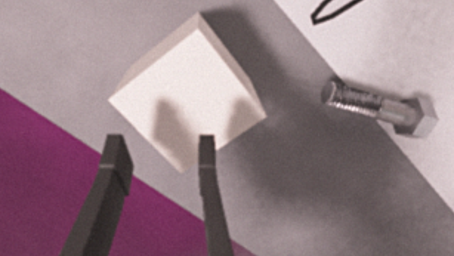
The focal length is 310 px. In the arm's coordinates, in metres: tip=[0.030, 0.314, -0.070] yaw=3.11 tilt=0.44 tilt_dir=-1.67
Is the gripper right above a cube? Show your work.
Cube: at (188, 93)
Where the gripper would land: (170, 119)
Error right in the picture ~ 0.010 m
Error up in the picture ~ 0.014 m
Picture right, in the arm's axes = (cos(yaw), sin(yaw)) = (cos(3.11), sin(3.11)) = (-1.000, 0.032)
Picture up, in the arm's axes = (-sin(yaw), cos(yaw)) = (-0.032, -1.000)
Move = error right * picture right + error up * picture up = 0.010 * (-1.000, 0.032) + 0.014 * (-0.032, -1.000) = (-0.010, -0.014) m
Goal = tip + move = (0.030, 0.314) + (-0.010, -0.014) = (0.020, 0.300) m
Length of the move = sqrt((-0.010)**2 + (-0.014)**2) = 0.017 m
Lined up (within 0.02 m)? 0.017 < 0.02, so yes
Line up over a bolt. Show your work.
Bolt: at (405, 116)
Where the gripper would land: (170, 119)
Error right in the picture ~ 0.150 m
Error up in the picture ~ -0.018 m
Picture right, in the arm's axes = (cos(yaw), sin(yaw)) = (cos(3.11), sin(3.11)) = (-1.000, 0.032)
Picture up, in the arm's axes = (-sin(yaw), cos(yaw)) = (-0.032, -1.000)
Move = error right * picture right + error up * picture up = 0.150 * (-1.000, 0.032) + (-0.018) * (-0.032, -1.000) = (-0.149, 0.023) m
Goal = tip + move = (0.030, 0.314) + (-0.149, 0.023) = (-0.119, 0.337) m
Length of the move = sqrt((-0.149)**2 + 0.023**2) = 0.151 m
Lined up already (within 0.02 m)? 0.151 >= 0.02, so no
